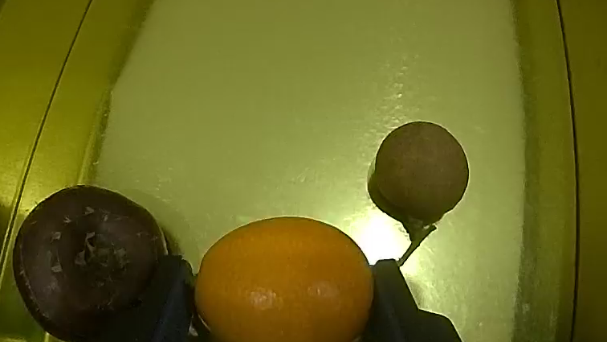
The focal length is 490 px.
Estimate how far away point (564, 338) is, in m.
0.118
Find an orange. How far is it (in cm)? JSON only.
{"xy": [281, 288], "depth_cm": 9.8}
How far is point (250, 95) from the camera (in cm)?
15.3
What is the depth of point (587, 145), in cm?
13.1
